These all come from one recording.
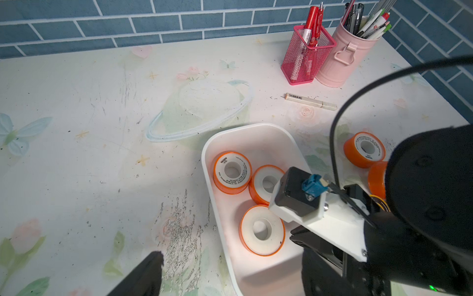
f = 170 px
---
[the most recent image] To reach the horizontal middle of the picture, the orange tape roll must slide left.
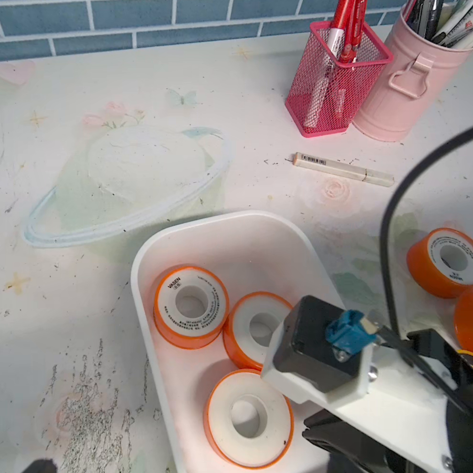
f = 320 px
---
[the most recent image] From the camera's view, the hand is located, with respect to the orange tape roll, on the left.
